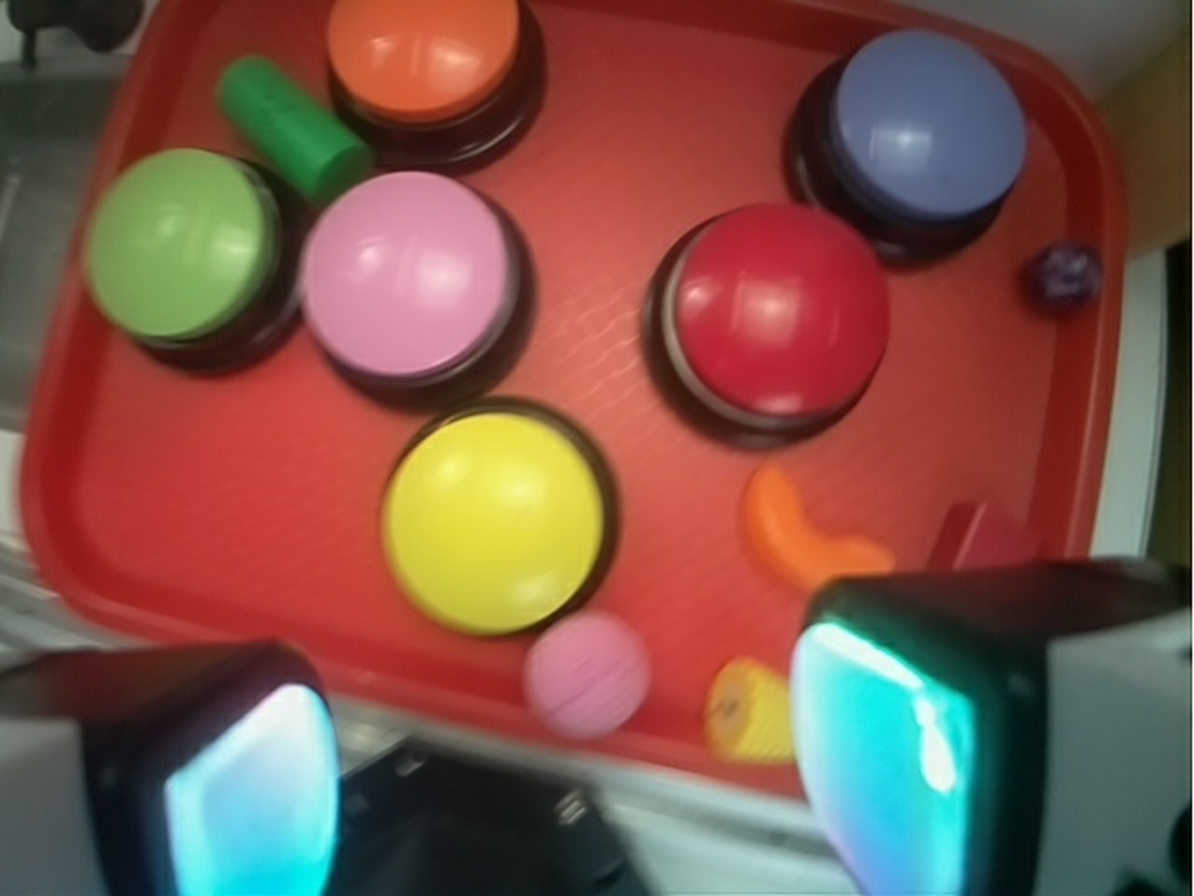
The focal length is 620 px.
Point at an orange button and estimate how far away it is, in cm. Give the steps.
Position in the image: (416, 60)
Edges: (331, 61), (513, 61)
Apparent size = 513 - 331 = 182 px
Real size ~ 6.6 cm
Distance from the camera = focal length * real size / apparent size = 620 * 6.6 / 182 = 22.5 cm
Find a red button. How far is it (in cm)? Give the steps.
Position in the image: (777, 316)
Edges: (670, 288), (886, 332)
Apparent size = sqrt((886 - 670)**2 + (332 - 288)**2) = 220 px
Real size ~ 7.3 cm
Distance from the camera = focal length * real size / apparent size = 620 * 7.3 / 220 = 20.6 cm
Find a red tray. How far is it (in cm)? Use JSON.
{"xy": [200, 508], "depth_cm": 23.6}
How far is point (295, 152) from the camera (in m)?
0.216
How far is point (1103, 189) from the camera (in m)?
0.222
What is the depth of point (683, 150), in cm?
24.0
